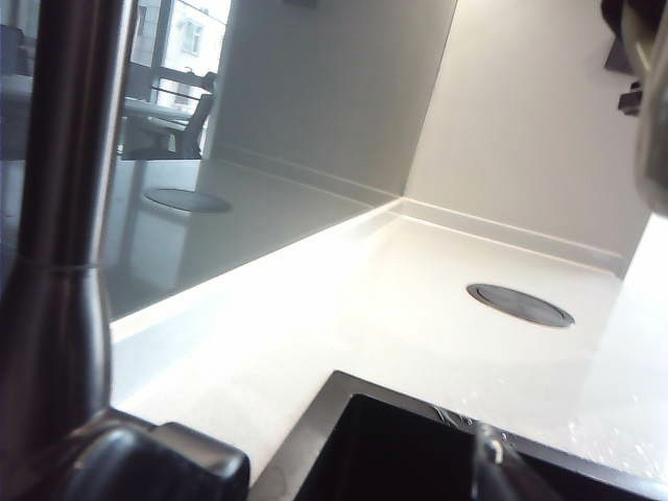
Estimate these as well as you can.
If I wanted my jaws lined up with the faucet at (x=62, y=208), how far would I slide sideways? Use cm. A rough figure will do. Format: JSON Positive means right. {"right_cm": -8}
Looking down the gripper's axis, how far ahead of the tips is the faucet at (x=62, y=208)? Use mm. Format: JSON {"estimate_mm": 65}
